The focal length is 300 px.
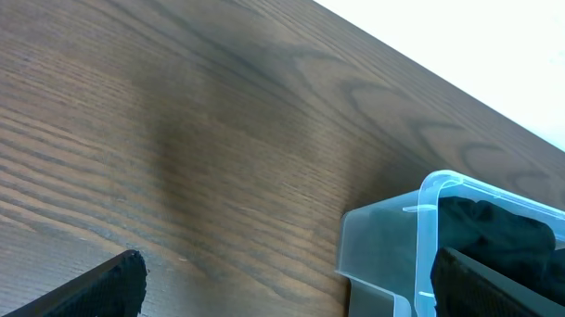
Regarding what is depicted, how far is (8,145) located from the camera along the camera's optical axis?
23.3 cm

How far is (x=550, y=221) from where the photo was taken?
0.857 feet

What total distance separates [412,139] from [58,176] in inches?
15.36

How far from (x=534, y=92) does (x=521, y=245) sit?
0.289m

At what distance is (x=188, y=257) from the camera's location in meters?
0.264

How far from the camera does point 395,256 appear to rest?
243 mm

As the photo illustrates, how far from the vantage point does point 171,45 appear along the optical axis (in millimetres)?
302

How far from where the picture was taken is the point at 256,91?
1.076ft

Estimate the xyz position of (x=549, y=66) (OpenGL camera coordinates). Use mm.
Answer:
(340, 118, -380)

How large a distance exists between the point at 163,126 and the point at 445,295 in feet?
0.854

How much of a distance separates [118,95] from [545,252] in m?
0.399

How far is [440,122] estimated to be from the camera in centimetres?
42.9

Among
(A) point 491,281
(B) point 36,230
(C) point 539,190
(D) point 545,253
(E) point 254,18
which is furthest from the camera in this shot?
(C) point 539,190

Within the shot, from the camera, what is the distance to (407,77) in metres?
0.425

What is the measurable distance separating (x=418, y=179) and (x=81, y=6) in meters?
0.417

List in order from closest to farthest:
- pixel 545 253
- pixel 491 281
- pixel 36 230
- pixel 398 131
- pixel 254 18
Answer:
pixel 491 281 → pixel 36 230 → pixel 545 253 → pixel 254 18 → pixel 398 131

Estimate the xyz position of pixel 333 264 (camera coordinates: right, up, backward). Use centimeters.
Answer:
(5.3, -11.1, -31.6)

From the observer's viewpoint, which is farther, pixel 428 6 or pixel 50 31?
pixel 428 6

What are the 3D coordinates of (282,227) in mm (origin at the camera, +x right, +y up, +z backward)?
(0, -70, -304)

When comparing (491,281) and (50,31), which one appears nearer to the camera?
(491,281)

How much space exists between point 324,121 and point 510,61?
26.5cm

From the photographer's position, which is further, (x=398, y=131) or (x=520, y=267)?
(x=398, y=131)

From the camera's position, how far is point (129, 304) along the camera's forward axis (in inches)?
3.41
